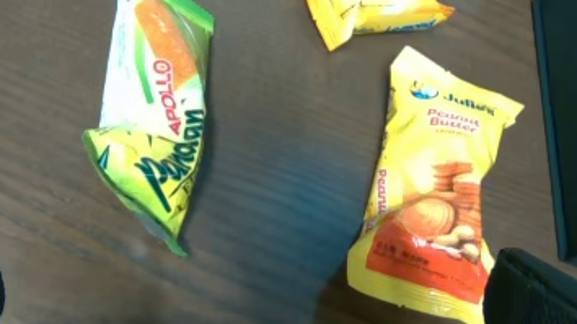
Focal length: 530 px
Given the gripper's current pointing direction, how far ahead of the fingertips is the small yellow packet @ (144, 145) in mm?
95 mm

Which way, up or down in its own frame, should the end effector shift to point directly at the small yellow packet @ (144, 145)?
down

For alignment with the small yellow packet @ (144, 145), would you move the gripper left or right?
left

